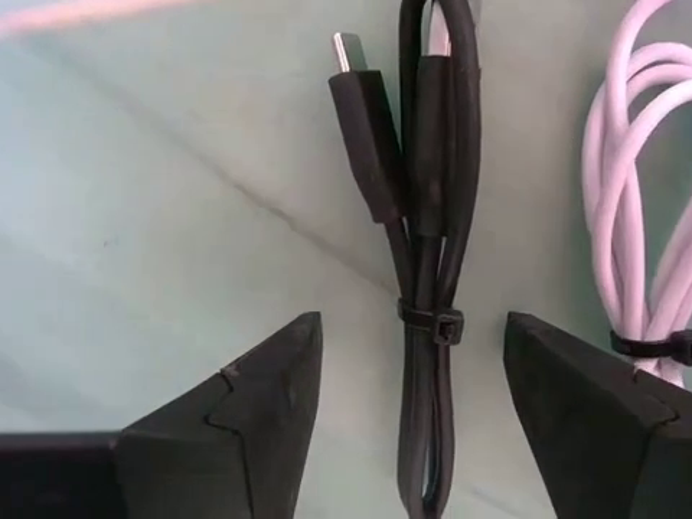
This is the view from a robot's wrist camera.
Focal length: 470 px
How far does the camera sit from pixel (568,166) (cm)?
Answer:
9.4
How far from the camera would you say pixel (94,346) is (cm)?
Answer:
12.1
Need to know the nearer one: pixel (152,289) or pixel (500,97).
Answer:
pixel (500,97)
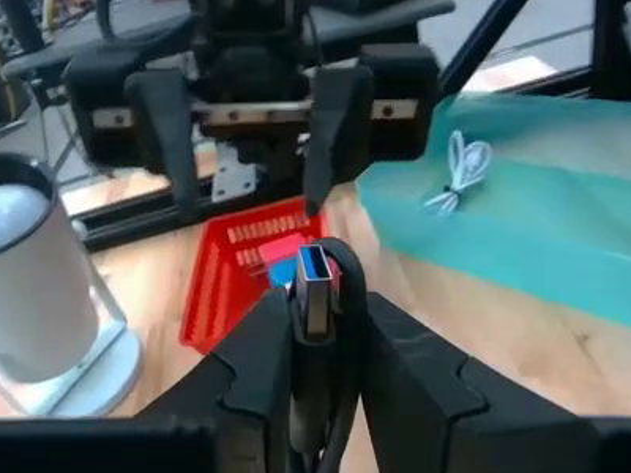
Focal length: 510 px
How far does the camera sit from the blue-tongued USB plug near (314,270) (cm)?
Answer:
9.4
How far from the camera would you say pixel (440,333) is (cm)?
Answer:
37.9
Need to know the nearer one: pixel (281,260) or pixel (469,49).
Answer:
pixel (281,260)
